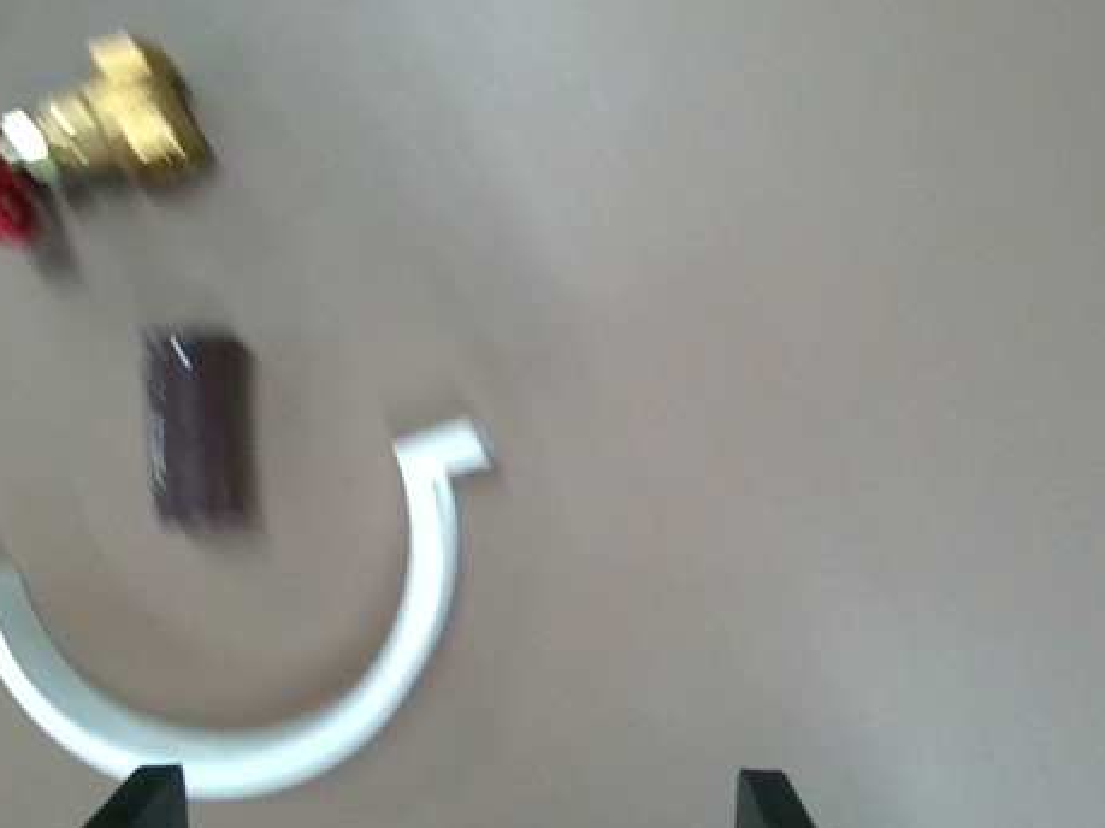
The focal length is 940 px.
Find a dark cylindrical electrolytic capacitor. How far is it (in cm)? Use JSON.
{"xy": [196, 429], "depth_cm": 29.3}
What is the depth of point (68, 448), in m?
0.32
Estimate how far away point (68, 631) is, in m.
0.33
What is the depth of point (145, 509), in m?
0.32
